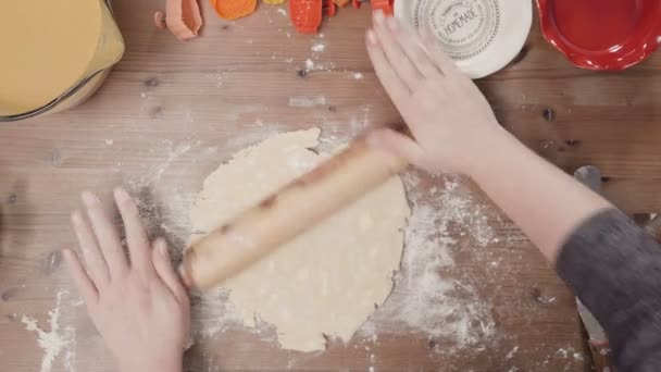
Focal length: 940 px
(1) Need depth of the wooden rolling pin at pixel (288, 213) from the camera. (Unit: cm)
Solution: Maybe 90.4 cm.
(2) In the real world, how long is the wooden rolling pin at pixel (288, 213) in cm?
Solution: About 23.5 cm.
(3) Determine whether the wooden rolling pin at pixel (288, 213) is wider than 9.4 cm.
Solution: No.
